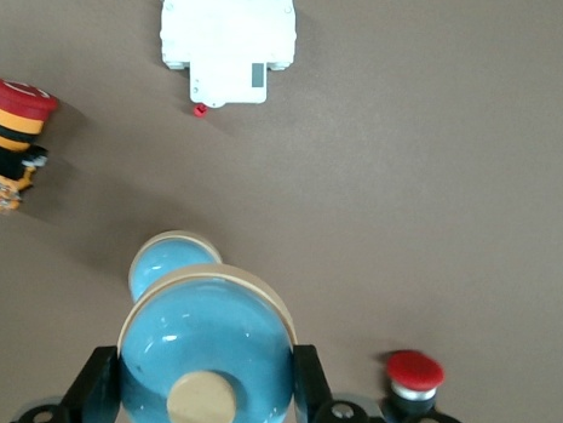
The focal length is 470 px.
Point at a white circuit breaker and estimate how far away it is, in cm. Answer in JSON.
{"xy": [230, 36], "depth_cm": 26.9}
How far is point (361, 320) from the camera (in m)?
0.338
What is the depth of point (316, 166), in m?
0.318
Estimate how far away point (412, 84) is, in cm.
31.1
